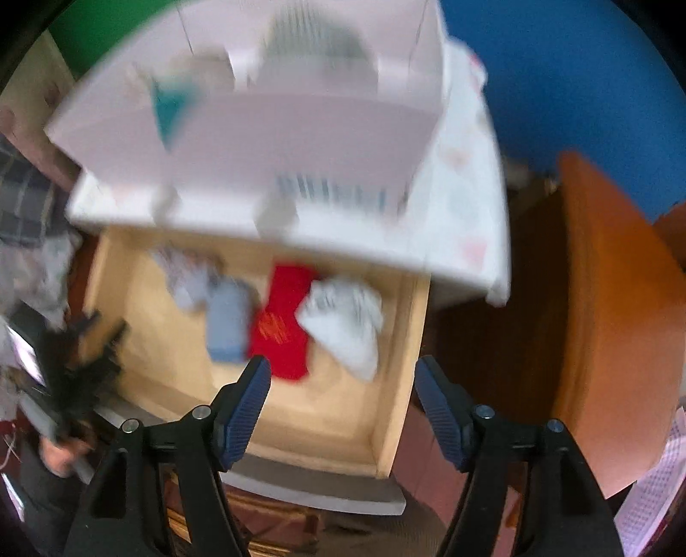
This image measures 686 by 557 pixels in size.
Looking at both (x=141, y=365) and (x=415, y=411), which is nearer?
(x=141, y=365)

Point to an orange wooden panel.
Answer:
(613, 309)

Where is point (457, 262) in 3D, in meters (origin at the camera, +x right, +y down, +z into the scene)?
(0.084, -0.023, 0.175)

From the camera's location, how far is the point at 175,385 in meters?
0.302

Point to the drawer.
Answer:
(399, 351)

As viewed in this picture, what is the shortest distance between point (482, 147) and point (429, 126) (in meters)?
0.137

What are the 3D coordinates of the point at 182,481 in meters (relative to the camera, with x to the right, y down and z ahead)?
(-0.040, 0.048, 0.045)

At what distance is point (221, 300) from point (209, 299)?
0.94 inches

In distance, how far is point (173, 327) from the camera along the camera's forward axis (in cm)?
31.4

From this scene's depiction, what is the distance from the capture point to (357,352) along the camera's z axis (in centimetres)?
26.4

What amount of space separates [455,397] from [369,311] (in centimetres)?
19.1

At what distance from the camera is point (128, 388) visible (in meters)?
0.252

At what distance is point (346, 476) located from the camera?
225 mm

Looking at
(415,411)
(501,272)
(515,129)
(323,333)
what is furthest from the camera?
(415,411)

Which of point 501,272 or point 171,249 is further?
point 171,249

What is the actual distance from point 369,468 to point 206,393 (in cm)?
22.6

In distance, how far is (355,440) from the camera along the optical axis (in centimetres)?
28.6

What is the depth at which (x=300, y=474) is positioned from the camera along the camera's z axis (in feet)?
0.697

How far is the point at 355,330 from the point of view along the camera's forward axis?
0.262 m
